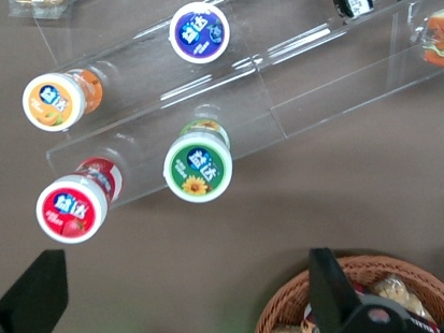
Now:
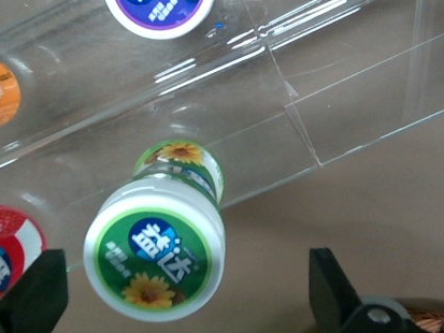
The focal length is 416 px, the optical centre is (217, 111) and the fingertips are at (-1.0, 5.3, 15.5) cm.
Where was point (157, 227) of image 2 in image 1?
[201, 152]
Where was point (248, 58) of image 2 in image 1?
[245, 75]
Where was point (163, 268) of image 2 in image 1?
[202, 173]
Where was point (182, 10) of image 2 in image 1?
[211, 48]
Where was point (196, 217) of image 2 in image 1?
[219, 148]
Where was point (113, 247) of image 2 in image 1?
[179, 162]
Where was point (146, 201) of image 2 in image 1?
[196, 140]
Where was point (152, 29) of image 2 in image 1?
[195, 58]
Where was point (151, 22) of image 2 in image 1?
[194, 54]
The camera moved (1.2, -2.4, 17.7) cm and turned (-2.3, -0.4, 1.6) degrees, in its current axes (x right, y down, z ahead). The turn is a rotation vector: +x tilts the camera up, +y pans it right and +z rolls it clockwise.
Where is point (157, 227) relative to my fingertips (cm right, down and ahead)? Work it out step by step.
Same point in image 1: (201, 152)
Lens distortion: small
With the camera's turn undone = (201, 152) rotated by (2.3, 0.4, -1.6) degrees = (205, 136)
Parallax in y = 136 - 227 = -91 px
Pixels from centre = 136 - 111 = 25 px
Depth = (focal length * move down - pixels from centre * move ahead) / parallax = (416 * (-2.4) - 25 * 17.7) / (-91) = (-998.4 - 442.5) / (-91) = -1440.9 / (-91) = 15.8 cm
Right of the camera = (x - centre x) * depth / focal length = (157 - 217) * 15.8 / 416 = -2.3 cm
Down from the camera = (y - centre y) * depth / focal length = (227 - 111) * 15.8 / 416 = 4.4 cm
From the fingertips = (right, down, depth) - fingertips = (-2.3, 4.4, 15.8) - (-1.0, 5.3, 15.5) = (-1.3, -0.9, 0.3) cm
Between the fingers? yes
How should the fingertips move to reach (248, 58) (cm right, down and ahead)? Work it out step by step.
Same point in image 1: (245, 75)
Lens distortion: small
With the camera's turn undone = (245, 75) rotated by (2.3, 0.4, -1.6) degrees = (247, 57)
Parallax in x = 247 - 248 = -1 px, too small to triangulate
Estimated depth: about 22.8 cm
Right of the camera = (x - centre x) * depth / focal length = (248 - 217) * 22.8 / 416 = 1.7 cm
Down from the camera = (y - centre y) * depth / focal length = (58 - 111) * 22.8 / 416 = -2.9 cm
From the fingertips = (right, down, depth) - fingertips = (1.7, -2.9, 22.8) - (-1.0, 5.3, 15.5) = (2.7, -8.2, 7.3) cm
Between the fingers? no
